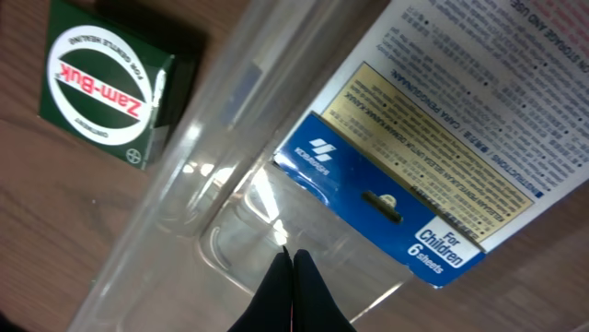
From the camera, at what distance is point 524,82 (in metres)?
0.10

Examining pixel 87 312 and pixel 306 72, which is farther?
pixel 87 312

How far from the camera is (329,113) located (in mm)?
119

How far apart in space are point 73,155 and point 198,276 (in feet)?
0.36

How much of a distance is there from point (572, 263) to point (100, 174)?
0.27m

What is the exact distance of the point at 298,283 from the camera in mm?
71

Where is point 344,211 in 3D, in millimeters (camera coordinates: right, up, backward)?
(23, -20, -130)

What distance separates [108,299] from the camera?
22.3 cm

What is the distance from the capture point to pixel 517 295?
166 millimetres

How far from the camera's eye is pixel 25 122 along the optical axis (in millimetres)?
184

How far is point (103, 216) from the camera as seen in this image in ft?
0.65

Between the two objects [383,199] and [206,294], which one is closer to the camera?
[383,199]

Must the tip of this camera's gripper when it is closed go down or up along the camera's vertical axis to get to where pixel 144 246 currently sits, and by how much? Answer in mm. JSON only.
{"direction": "down", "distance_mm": 19}

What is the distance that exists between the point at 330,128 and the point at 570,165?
0.09 m

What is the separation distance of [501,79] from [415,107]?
0.03 m

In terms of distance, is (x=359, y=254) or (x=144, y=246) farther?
(x=144, y=246)

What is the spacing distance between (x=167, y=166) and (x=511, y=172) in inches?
6.60

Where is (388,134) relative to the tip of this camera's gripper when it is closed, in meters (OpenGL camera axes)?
(0.038, 0.047, -0.023)

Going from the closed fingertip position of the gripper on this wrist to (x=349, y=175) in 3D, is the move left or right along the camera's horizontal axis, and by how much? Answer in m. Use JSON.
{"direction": "right", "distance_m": 0.024}

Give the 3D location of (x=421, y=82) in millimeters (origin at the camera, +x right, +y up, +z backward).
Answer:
(48, 30, -110)

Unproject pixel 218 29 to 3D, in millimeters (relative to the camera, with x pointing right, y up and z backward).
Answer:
(-36, 67, -147)

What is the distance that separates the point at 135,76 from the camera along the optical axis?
0.440ft

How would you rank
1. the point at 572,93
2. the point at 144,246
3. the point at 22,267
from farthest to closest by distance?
the point at 22,267
the point at 144,246
the point at 572,93

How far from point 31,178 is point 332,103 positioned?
20.9cm

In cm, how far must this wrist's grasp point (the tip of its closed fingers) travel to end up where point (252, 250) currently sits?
9.1

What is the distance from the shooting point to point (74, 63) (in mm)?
138

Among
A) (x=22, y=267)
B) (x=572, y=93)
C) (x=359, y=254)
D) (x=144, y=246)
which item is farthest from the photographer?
(x=22, y=267)
